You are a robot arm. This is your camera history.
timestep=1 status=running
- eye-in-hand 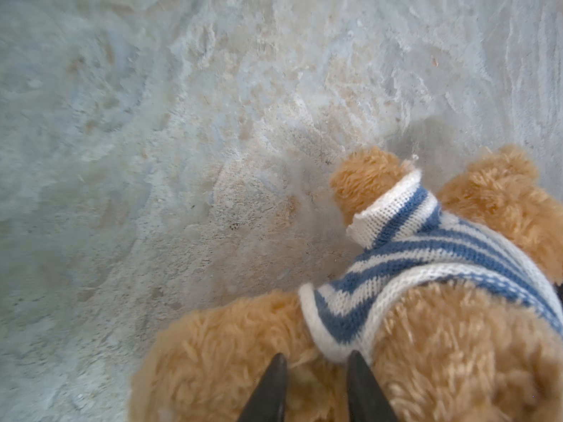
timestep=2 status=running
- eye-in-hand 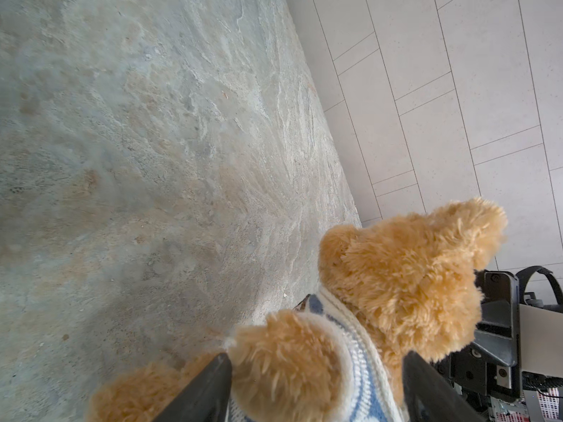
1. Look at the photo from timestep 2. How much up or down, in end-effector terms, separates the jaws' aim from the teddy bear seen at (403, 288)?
Up: 0.006 meters.
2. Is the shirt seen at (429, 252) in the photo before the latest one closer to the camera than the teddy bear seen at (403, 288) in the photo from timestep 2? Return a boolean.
True
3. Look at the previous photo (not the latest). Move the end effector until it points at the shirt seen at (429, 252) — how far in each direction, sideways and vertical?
Right: 0.047 meters, up: 0.036 meters.
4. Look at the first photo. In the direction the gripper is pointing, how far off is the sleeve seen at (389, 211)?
About 0.052 meters.
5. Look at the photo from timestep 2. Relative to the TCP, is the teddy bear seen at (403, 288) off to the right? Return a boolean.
True
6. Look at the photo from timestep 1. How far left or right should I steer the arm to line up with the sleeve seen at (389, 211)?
Right: 0.039 meters.
